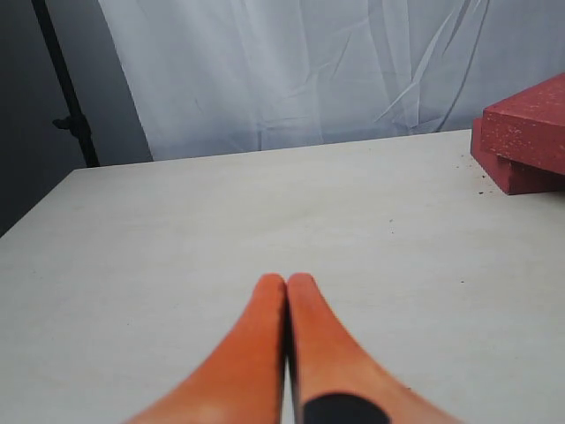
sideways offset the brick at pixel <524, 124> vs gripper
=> 25.0 centimetres to the right
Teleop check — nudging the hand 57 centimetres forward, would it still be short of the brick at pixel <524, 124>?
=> no
